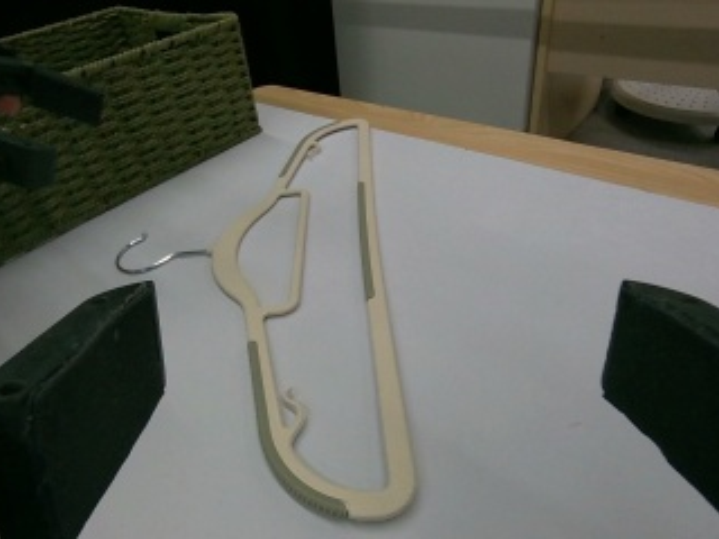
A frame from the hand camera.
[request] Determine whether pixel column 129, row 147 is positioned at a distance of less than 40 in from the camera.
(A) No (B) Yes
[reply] B
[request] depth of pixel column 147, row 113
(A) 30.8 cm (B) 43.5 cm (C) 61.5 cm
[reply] B
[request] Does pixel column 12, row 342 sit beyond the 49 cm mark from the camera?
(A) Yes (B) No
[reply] B
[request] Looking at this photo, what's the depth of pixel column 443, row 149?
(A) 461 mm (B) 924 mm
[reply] A
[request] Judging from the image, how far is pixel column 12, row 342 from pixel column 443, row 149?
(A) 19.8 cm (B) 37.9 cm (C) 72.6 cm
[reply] B
